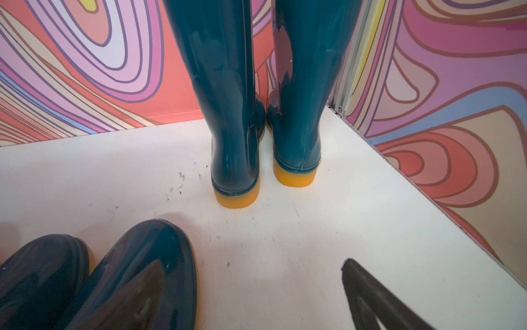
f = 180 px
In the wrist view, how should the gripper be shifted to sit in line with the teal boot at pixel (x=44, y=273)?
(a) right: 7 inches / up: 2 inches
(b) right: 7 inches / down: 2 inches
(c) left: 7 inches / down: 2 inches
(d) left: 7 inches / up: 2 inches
(c)
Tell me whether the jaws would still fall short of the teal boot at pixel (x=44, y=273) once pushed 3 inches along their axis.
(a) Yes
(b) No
(b)
